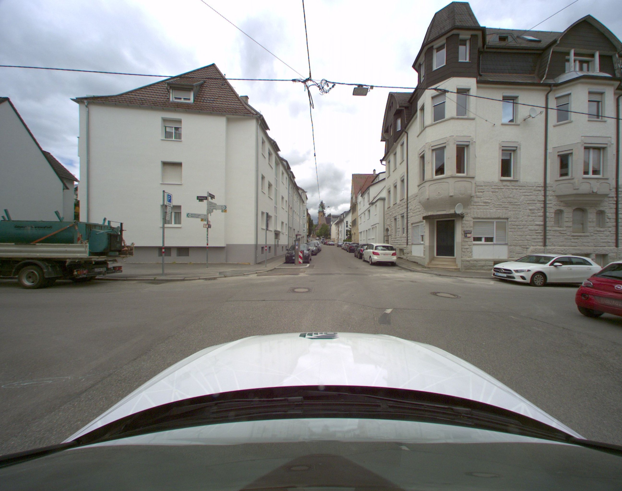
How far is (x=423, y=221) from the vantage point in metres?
16.1

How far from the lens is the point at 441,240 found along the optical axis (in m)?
14.9

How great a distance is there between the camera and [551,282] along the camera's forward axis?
32.9 ft

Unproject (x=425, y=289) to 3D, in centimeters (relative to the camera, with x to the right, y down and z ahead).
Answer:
(368, 152, 780)

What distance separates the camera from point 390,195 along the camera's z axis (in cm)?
2506

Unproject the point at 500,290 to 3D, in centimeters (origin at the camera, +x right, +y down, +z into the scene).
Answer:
(686, 170, 863)

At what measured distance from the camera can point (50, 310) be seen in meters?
5.13

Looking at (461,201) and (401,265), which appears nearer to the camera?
(461,201)

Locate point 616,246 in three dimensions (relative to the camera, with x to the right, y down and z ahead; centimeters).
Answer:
(1849, 16, 1430)

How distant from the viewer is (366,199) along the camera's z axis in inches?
1500

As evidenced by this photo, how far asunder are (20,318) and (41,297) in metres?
2.29

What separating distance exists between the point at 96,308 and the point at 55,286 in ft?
14.8

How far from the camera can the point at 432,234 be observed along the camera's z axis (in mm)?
14961

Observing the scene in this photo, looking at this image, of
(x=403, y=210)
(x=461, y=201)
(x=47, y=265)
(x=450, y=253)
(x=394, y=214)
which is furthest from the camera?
(x=394, y=214)

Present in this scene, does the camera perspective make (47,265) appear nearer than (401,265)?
Yes

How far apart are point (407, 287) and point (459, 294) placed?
159cm

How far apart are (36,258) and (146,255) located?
710 centimetres

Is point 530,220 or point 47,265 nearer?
point 47,265

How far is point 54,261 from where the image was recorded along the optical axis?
784 centimetres

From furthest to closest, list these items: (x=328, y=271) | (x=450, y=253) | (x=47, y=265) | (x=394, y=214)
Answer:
1. (x=394, y=214)
2. (x=450, y=253)
3. (x=328, y=271)
4. (x=47, y=265)

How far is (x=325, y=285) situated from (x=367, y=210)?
30.6m

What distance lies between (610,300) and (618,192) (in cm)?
1586

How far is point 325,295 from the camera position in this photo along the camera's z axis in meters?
6.51
